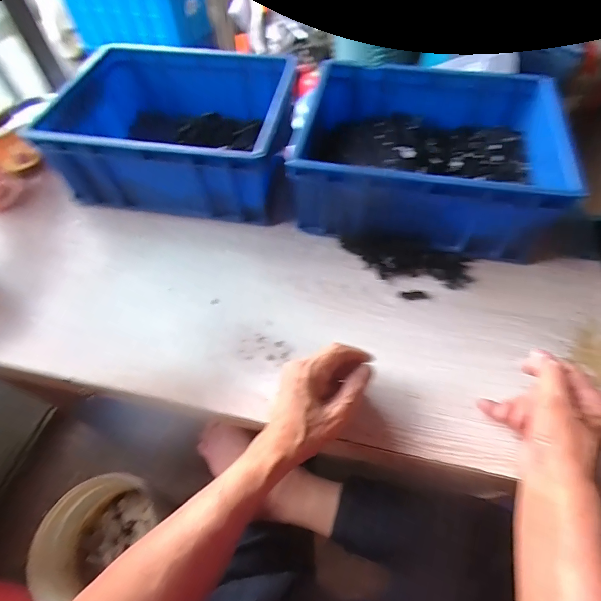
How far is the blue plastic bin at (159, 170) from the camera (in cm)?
56.5
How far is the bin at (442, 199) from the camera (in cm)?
53.1
